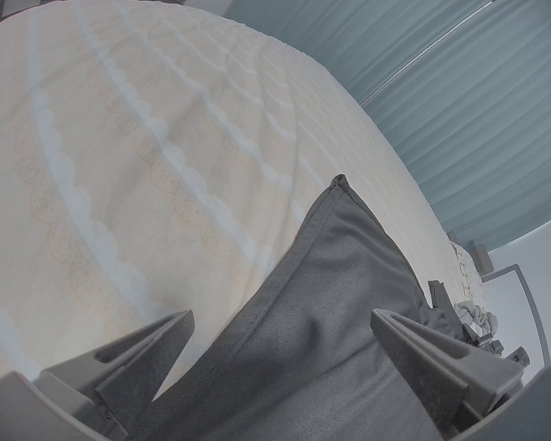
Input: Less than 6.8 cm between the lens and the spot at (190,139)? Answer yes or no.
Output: no
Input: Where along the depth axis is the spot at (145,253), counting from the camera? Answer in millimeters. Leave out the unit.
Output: 99
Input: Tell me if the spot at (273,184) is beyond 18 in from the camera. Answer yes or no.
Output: no
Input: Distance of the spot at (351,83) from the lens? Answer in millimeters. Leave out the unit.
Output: 1199
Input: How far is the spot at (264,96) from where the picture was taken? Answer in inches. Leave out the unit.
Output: 10.6
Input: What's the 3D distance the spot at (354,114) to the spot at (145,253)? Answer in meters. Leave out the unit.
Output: 0.840
